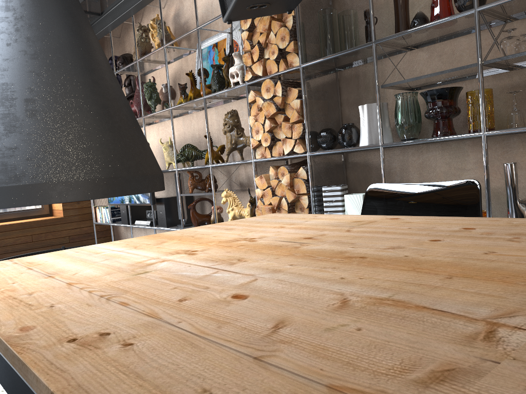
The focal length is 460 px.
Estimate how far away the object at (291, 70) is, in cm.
316.4
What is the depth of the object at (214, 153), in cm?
402.7
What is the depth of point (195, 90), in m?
4.051
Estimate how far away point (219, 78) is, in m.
3.754
